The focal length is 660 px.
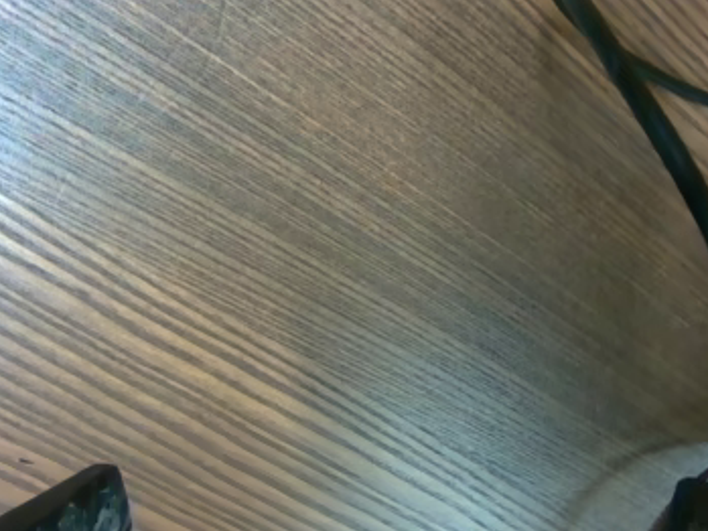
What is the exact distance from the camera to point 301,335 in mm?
211

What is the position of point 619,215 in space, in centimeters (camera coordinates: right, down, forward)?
(8.0, -1.5, 19.2)

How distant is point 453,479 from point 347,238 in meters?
0.109

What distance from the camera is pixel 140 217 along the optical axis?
0.623 ft

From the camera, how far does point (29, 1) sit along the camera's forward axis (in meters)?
0.162

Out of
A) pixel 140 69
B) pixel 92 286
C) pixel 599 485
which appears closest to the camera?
pixel 140 69

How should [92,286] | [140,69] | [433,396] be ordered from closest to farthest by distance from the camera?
[140,69] < [92,286] < [433,396]

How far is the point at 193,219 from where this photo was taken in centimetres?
19.0

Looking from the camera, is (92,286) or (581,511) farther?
(581,511)

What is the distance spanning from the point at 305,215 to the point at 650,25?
106mm

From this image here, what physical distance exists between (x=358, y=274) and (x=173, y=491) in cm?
11.2

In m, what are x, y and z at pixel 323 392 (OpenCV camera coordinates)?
(-0.010, 0.043, 0.222)

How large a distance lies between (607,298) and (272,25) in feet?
0.427

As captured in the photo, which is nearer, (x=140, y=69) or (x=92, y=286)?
(x=140, y=69)

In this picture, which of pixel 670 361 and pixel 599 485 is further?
pixel 599 485

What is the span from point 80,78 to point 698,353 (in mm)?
209

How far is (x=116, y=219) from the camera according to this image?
0.622 ft

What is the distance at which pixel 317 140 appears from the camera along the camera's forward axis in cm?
18.0

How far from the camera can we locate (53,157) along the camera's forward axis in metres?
0.180

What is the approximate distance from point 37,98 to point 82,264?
0.159 feet

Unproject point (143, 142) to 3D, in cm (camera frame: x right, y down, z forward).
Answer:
(-5.5, -3.2, 17.9)

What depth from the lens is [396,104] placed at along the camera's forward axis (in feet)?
0.574

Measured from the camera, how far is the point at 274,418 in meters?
0.227
